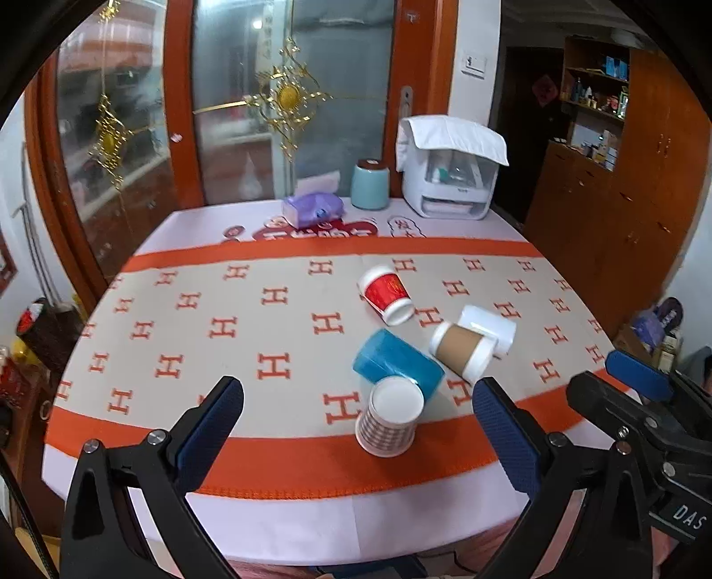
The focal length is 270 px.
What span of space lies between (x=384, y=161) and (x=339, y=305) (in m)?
0.569

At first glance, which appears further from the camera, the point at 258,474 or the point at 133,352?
the point at 133,352

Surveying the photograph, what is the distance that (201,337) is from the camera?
0.389 meters

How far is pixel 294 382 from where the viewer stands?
0.349 m

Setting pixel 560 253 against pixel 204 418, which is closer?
pixel 204 418

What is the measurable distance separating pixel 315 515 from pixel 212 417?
0.235 metres

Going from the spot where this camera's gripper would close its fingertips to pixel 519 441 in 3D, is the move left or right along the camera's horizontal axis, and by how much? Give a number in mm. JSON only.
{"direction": "right", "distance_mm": 53}

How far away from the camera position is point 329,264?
0.549 m

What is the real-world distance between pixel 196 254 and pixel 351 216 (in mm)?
413

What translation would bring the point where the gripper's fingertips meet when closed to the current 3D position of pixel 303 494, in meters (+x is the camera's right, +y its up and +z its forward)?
(-0.055, -0.174, 0.111)

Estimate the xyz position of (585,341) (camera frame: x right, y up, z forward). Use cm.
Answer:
(48.5, -8.2, 41.9)

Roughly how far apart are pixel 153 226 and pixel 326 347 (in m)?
1.033

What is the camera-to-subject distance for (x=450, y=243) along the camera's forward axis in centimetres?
64.6

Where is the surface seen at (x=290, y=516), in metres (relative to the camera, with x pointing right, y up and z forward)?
(-0.068, -0.227, 0.220)

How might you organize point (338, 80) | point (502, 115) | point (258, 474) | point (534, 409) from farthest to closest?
point (502, 115) → point (338, 80) → point (534, 409) → point (258, 474)

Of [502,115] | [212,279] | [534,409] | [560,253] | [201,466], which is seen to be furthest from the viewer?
[502,115]

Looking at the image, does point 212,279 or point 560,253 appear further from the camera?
point 560,253

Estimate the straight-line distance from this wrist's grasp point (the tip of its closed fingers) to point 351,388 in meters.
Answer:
0.231

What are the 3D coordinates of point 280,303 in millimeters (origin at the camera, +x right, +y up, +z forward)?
(-127, -2, 456)

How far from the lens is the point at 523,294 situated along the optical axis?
0.516 meters

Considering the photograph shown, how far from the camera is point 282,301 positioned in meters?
0.462

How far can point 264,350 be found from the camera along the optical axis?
0.384m

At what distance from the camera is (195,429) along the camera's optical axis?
0.231 feet

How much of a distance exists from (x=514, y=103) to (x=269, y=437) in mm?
3559

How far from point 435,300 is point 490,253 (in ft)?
0.897

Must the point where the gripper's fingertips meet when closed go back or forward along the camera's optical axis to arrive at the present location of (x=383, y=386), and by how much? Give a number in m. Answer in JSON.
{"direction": "forward", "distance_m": 0.133}

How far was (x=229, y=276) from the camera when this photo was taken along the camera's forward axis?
501mm
